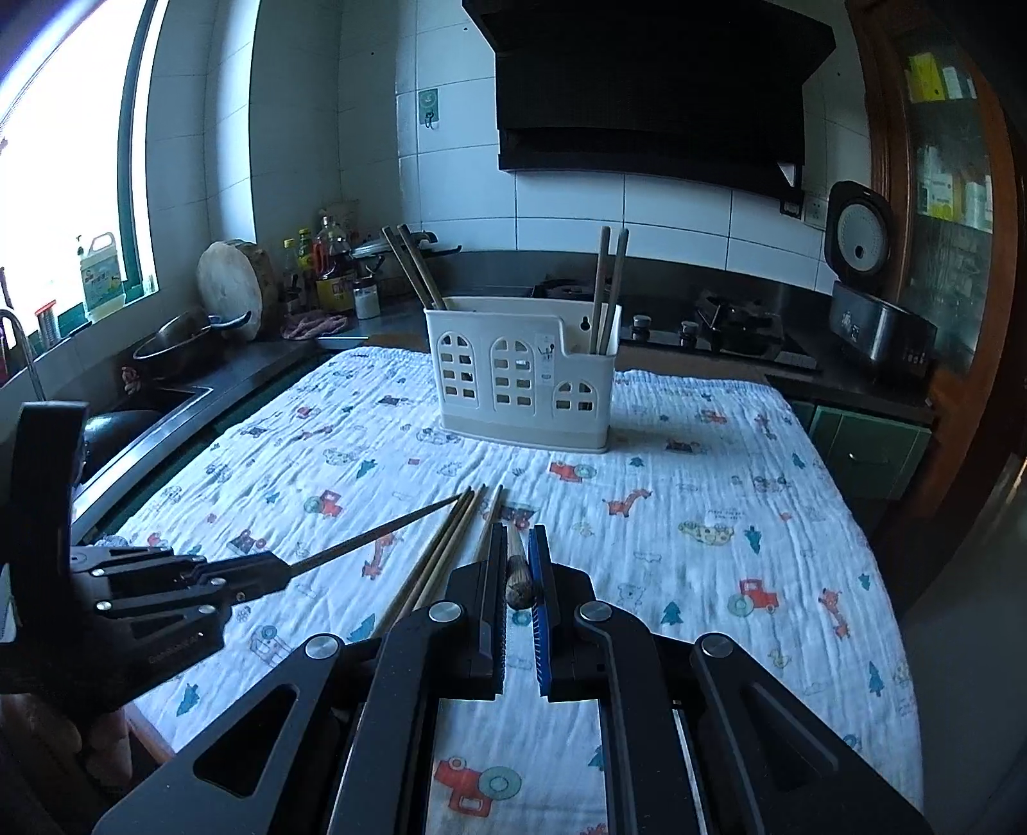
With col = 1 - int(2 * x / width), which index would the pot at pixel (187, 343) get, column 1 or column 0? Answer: Column 1
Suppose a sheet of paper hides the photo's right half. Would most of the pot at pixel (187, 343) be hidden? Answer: No
